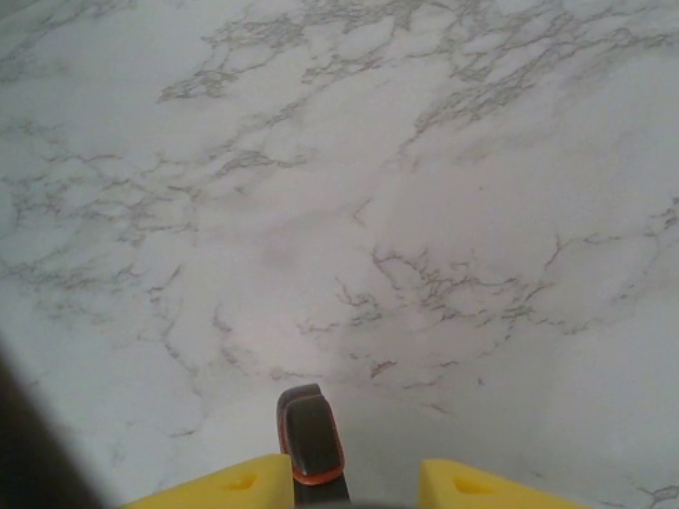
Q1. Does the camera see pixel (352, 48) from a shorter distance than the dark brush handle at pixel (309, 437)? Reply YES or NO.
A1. NO

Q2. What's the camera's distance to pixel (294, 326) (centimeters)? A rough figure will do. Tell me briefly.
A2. From the viewpoint of this photo, pixel (294, 326) is 30cm away.

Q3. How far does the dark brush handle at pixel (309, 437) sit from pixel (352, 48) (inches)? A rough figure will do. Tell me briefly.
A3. As the crow flies, pixel (352, 48) to the dark brush handle at pixel (309, 437) is 10in.

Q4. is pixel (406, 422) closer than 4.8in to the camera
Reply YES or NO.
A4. NO

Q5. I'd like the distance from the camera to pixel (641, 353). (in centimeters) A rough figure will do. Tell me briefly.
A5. Along the camera's viewing axis, pixel (641, 353) is 23cm out.

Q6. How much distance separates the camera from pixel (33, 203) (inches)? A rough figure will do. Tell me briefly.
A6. The z-distance from the camera to pixel (33, 203) is 16in.

